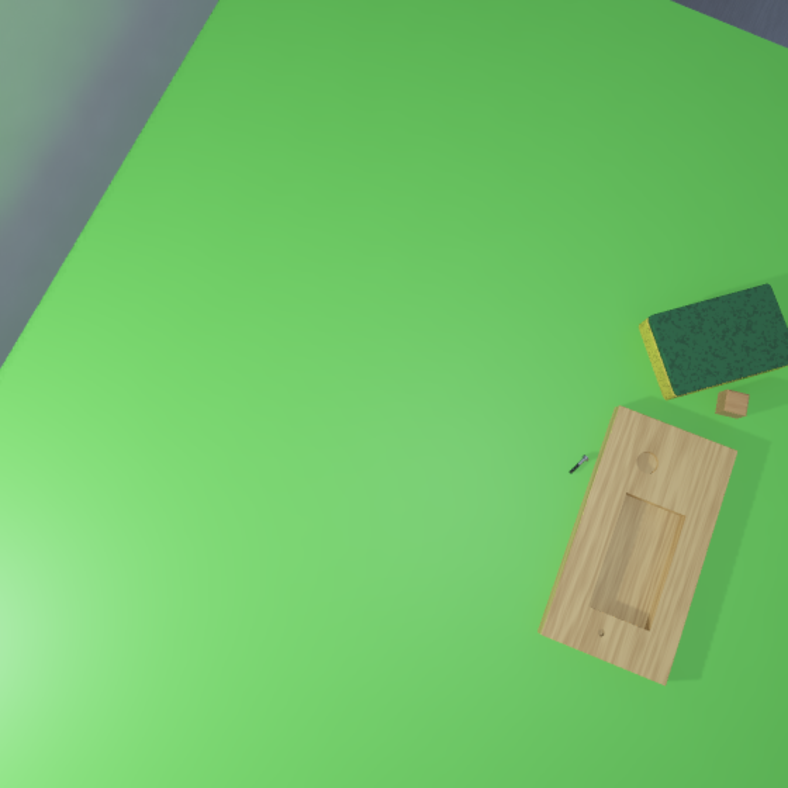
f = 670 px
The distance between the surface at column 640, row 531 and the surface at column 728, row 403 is 121 mm.
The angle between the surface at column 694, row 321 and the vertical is 90 degrees.
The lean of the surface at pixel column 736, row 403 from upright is 89 degrees.
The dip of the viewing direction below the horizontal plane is 80 degrees.
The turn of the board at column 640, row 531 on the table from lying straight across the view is 68 degrees.
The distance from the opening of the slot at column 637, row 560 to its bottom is 11 mm.
